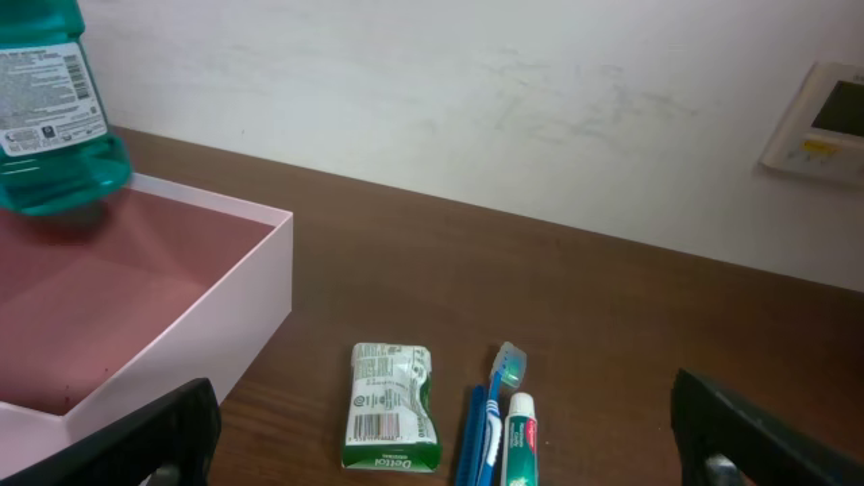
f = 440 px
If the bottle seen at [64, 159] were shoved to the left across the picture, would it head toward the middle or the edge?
The edge.
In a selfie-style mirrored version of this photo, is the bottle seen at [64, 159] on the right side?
Yes.
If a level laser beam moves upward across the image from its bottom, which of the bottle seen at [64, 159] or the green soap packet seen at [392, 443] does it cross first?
The green soap packet.
